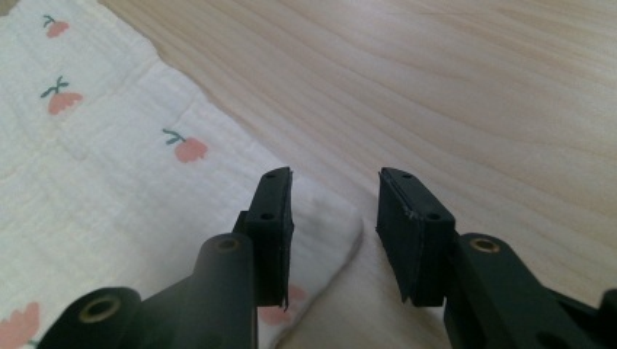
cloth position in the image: (109, 181)
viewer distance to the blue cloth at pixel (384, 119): not in view
